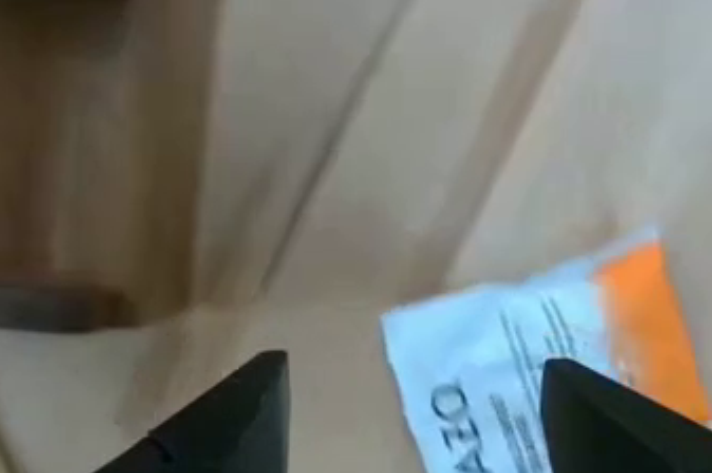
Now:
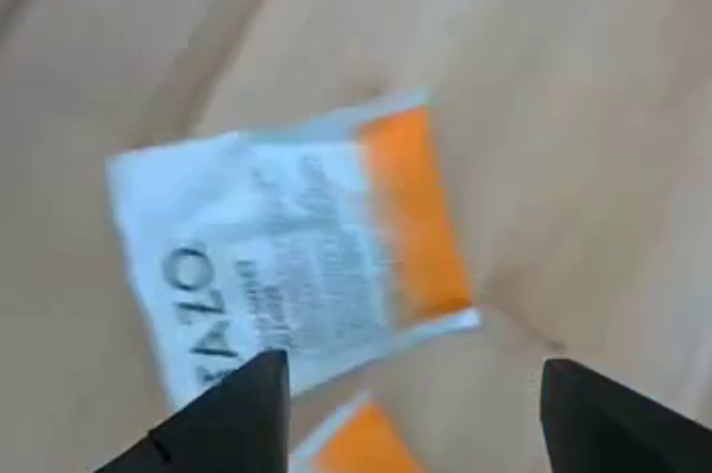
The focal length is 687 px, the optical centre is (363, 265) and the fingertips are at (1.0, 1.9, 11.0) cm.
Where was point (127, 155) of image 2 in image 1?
[395, 310]
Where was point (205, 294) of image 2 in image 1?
[463, 423]
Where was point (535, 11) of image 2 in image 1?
out of view
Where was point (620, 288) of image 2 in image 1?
out of view
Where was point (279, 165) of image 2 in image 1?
[523, 310]
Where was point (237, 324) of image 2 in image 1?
[491, 447]
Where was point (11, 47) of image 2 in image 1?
[303, 230]
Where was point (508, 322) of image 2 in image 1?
out of view
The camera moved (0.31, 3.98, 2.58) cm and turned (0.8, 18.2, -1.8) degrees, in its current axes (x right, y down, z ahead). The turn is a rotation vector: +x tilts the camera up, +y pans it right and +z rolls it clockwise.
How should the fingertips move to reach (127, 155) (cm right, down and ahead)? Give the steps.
Match in image 1: (395, 310)
Lens distortion: small
With the camera's turn undone = (395, 310) rotated by (-0.8, -18.2, 1.8) degrees = (170, 319)
Disparity in y = 319 − 155 = 164 px
Pixels from centre = 319 − 265 = 54 px
Depth = (focal length × move down − pixels from centre × move ahead) ÷ disparity = (687 × 3.98 − 54 × 2.58) ÷ 164 = (2734.26 − 139.32) ÷ 164 = 2594.94 ÷ 164 = 15.8 cm
Right of the camera = (x − centre x) × depth ÷ focal length = (127 − 363) × 15.8 ÷ 687 = -5.4 cm
Down from the camera = (y − centre y) × depth ÷ focal length = (155 − 265) × 15.8 ÷ 687 = -2.5 cm
From the fingertips = (right, down, depth) − fingertips = (-5.4, -2.5, 15.8) − (1.0, 1.9, 11.0) = (-6.4, -4.4, 4.8) cm
Between the fingers? no
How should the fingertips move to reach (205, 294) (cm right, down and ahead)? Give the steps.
Match in image 1: (463, 423)
Lens distortion: small
With the camera's turn undone = (463, 423) rotated by (-0.8, -18.2, 1.8) degrees = (238, 434)
Disparity in y = 434 − 294 = 140 px
Pixels from centre = 434 − 265 = 169 px
Depth = (focal length × move down − pixels from centre × move ahead) ÷ disparity = (687 × 3.98 − 169 × 2.58) ÷ 140 = (2734.26 − 436.02) ÷ 140 = 2298.24 ÷ 140 = 16.4 cm
Right of the camera = (x − centre x) × depth ÷ focal length = (205 − 363) × 16.4 ÷ 687 = -3.8 cm
Down from the camera = (y − centre y) × depth ÷ focal length = (294 − 265) × 16.4 ÷ 687 = 0.7 cm
From the fingertips = (right, down, depth) − fingertips = (-3.8, 0.7, 16.4) − (1.0, 1.9, 11.0) = (-4.8, -1.2, 5.4) cm
Between the fingers? no
